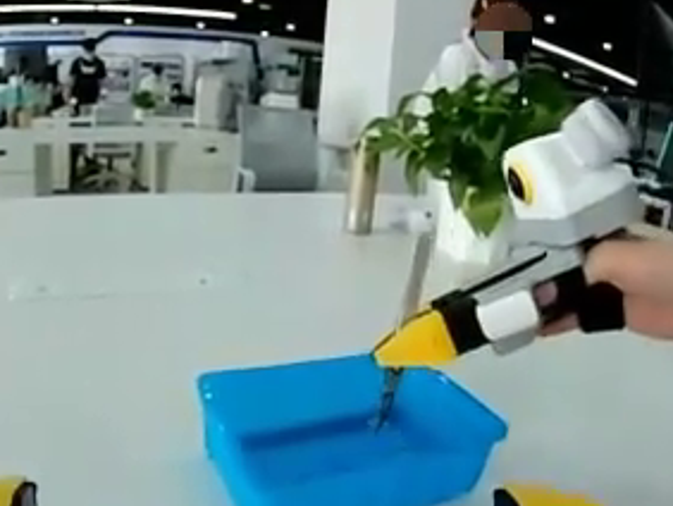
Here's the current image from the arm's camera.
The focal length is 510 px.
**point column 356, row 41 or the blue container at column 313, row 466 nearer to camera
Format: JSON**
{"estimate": "blue container at column 313, row 466"}

